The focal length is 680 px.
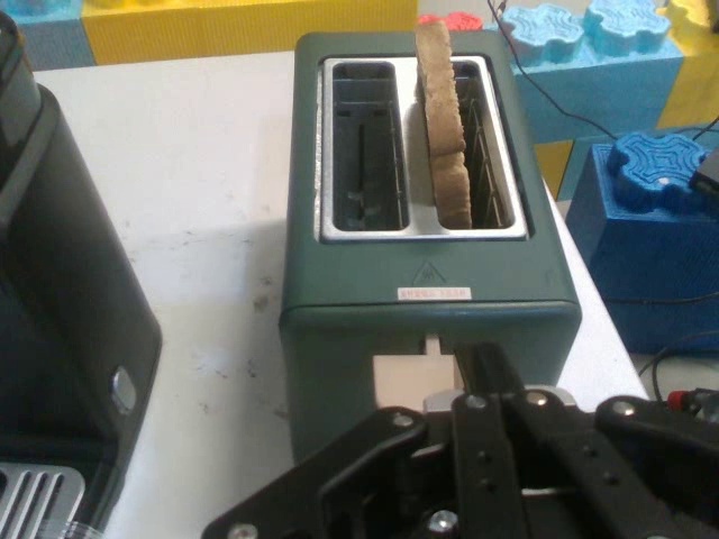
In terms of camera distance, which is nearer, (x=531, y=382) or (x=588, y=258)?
(x=531, y=382)

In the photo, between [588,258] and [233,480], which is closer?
[233,480]

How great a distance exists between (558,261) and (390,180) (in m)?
0.136

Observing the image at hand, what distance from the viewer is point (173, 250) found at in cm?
49.8

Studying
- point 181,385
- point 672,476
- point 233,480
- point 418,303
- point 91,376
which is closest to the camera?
point 672,476

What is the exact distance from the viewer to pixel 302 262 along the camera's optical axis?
0.949 ft

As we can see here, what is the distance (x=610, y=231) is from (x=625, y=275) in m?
0.096

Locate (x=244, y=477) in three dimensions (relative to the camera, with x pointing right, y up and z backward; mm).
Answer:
(-66, -119, -388)

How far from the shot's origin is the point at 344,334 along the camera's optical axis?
27.8 cm

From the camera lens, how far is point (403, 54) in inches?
15.46

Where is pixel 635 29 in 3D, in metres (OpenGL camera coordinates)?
(0.449, 0.391, -1.120)

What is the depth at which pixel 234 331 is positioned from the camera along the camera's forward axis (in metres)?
0.452

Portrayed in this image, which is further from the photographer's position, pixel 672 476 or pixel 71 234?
pixel 71 234

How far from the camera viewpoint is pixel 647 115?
47.96 inches

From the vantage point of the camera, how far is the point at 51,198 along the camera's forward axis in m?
0.302

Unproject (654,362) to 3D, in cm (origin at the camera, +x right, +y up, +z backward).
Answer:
(47.4, -15.1, -110.5)

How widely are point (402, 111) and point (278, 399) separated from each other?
190 millimetres

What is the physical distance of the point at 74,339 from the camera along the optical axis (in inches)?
12.77

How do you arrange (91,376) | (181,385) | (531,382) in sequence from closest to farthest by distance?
(531,382), (91,376), (181,385)

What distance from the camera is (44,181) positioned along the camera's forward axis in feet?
0.971

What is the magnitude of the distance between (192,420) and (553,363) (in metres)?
0.220

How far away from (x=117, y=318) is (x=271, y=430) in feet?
0.364

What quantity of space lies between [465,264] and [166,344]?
23.6 cm
